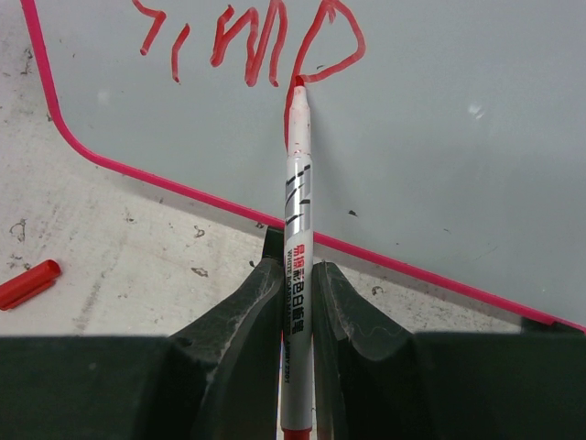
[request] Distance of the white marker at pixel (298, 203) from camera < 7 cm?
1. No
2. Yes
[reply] 1
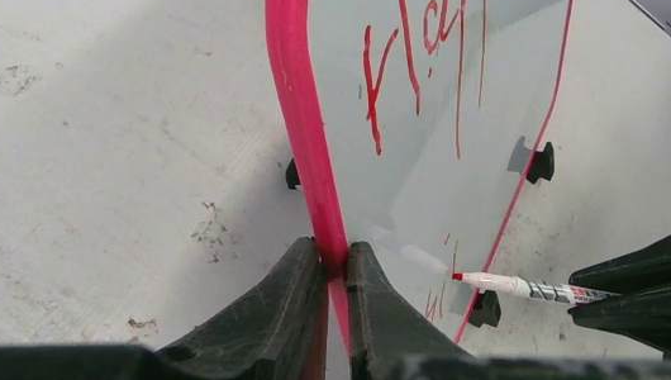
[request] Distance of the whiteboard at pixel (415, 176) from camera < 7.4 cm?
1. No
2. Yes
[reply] 1
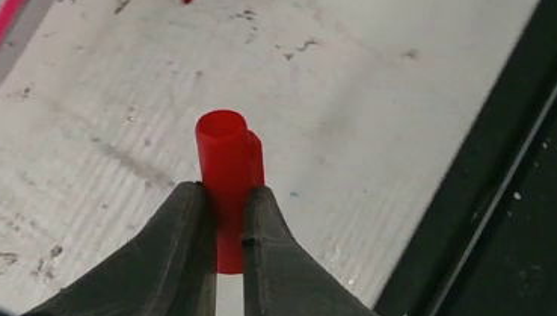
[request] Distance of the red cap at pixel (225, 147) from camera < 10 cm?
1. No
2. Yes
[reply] 1
